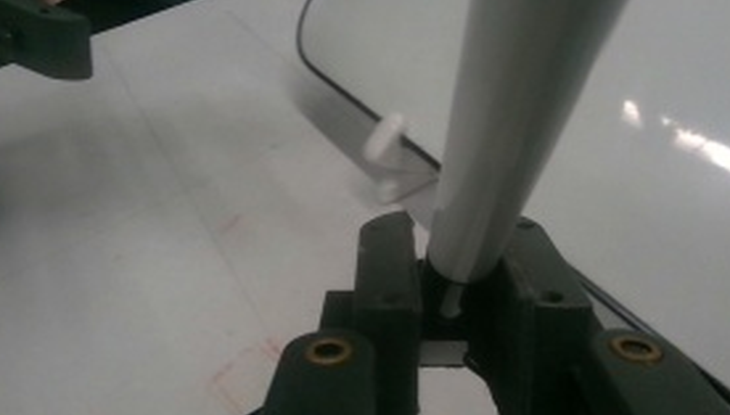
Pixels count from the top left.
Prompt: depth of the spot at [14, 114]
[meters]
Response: 0.384

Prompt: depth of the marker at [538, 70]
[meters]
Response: 0.049

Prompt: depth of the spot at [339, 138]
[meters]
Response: 0.298

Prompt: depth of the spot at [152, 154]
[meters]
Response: 0.322

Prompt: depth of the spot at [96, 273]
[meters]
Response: 0.258

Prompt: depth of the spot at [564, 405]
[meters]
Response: 0.074

